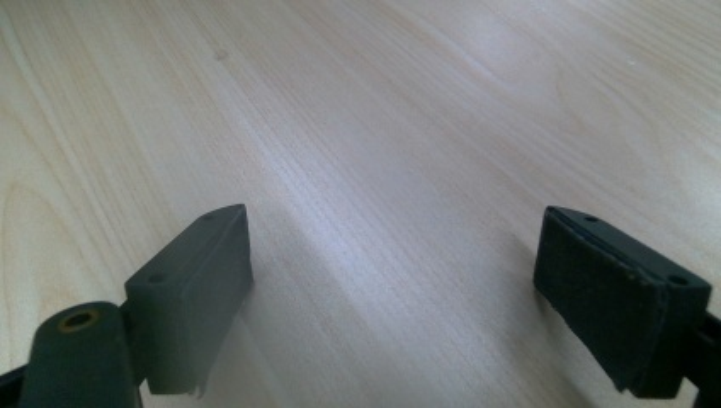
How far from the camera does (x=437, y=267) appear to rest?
0.357 ft

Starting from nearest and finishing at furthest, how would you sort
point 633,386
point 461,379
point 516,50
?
1. point 633,386
2. point 461,379
3. point 516,50

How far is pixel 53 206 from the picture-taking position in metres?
0.12

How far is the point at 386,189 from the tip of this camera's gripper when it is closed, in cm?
1.4

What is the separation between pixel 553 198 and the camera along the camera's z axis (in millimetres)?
119

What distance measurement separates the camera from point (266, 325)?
0.10 m

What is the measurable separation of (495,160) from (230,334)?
0.325ft

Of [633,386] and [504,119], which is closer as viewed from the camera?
[633,386]

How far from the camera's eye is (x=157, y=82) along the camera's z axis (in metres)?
0.14

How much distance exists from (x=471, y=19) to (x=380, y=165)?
3.37 inches

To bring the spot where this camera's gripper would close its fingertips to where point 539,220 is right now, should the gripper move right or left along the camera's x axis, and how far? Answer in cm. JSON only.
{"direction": "right", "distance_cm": 4.8}

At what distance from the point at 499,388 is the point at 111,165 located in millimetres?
138

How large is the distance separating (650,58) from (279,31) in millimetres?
151

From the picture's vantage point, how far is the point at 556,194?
12.0cm

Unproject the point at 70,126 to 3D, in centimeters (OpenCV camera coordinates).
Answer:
(-10.4, -2.8, 13.2)

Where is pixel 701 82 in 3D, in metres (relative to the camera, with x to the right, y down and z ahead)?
(0.131, -0.047, 0.141)

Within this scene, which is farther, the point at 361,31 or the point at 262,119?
the point at 361,31

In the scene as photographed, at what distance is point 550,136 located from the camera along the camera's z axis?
130 millimetres

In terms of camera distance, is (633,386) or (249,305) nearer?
(633,386)

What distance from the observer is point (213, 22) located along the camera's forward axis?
0.16 meters

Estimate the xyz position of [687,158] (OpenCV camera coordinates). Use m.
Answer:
(0.113, -0.015, 0.126)

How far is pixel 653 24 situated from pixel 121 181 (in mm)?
219

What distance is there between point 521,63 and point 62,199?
0.564ft

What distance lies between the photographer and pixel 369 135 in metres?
0.13

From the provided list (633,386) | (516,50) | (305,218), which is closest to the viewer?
(633,386)

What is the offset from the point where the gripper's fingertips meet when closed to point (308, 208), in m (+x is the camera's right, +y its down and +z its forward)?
(-0.025, -0.005, 0.005)

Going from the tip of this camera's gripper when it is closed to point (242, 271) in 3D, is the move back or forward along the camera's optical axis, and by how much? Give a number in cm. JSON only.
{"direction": "back", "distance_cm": 2.1}
